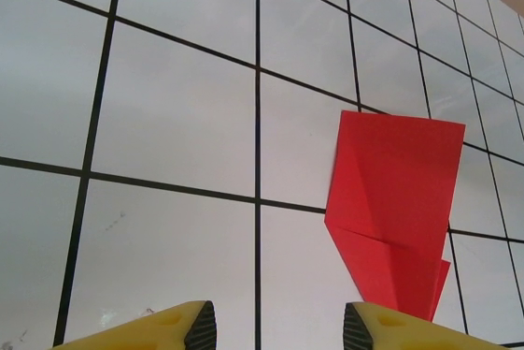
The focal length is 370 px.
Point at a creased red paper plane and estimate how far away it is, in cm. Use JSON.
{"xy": [395, 162], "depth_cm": 28.2}
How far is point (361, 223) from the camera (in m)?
0.275
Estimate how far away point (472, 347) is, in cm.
6.7
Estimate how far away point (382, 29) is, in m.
0.371
